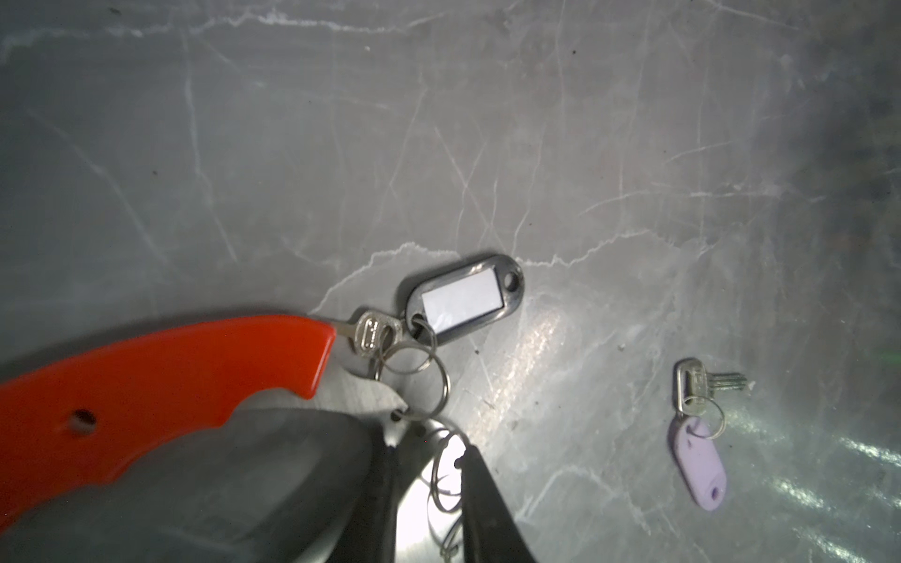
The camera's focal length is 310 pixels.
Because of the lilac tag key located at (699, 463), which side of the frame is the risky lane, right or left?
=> Right
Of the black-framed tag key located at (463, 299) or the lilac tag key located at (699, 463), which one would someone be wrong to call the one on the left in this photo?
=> The lilac tag key
